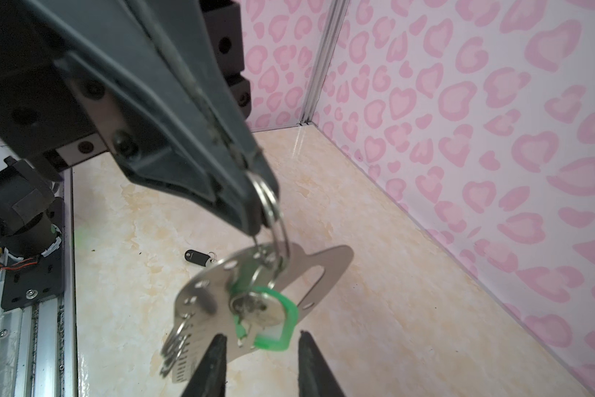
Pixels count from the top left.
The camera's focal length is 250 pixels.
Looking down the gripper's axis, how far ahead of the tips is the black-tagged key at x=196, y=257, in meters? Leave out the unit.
0.293

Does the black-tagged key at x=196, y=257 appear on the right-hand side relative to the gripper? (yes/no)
no

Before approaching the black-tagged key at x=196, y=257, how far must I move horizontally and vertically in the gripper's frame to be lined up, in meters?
left 0.112 and down 0.187

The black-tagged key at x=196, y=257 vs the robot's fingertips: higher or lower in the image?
higher

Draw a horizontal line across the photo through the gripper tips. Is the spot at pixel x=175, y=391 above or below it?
below

